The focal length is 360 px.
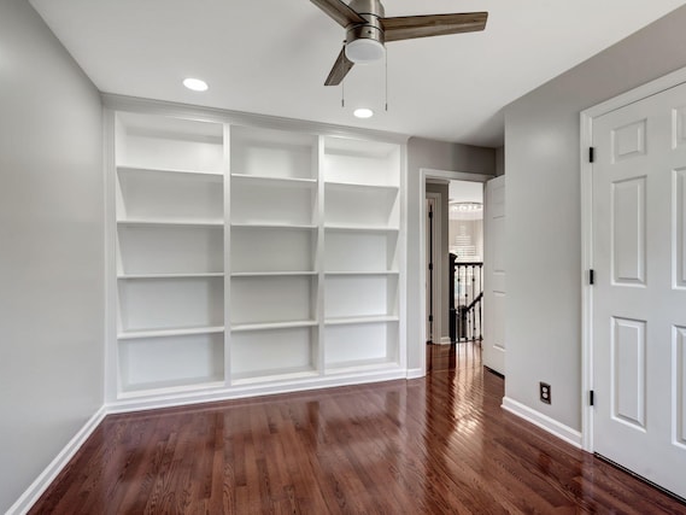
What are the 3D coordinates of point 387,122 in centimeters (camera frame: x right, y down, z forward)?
(41, -123, 327)

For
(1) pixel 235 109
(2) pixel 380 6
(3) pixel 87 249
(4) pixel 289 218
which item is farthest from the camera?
(4) pixel 289 218

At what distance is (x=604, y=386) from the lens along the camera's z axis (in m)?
2.10

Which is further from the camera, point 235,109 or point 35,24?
point 235,109

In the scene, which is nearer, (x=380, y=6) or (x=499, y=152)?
(x=380, y=6)

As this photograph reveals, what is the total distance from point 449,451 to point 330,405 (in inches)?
42.6

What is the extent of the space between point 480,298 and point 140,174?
4535 millimetres

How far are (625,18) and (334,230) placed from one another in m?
2.62

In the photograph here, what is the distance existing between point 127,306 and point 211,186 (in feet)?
4.09

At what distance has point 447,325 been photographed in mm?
5189

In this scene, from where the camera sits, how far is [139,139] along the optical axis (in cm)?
318

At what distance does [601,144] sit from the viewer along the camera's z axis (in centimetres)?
212

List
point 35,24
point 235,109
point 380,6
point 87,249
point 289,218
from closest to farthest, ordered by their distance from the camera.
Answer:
point 380,6 < point 35,24 < point 87,249 < point 235,109 < point 289,218

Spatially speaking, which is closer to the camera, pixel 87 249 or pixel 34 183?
pixel 34 183

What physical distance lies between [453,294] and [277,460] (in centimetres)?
383

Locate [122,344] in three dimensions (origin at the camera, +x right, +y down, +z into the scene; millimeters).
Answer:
(-1800, 711, 3035)

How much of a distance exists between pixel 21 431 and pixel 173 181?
2078 millimetres

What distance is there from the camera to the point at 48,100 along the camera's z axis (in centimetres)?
203

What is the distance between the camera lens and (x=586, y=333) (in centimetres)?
220

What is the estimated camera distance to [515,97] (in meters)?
2.70

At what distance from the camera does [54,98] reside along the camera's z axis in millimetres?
2089

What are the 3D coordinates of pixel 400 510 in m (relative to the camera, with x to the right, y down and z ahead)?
(0.28, 1.21, 1.71)

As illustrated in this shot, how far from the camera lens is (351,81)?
2502 millimetres
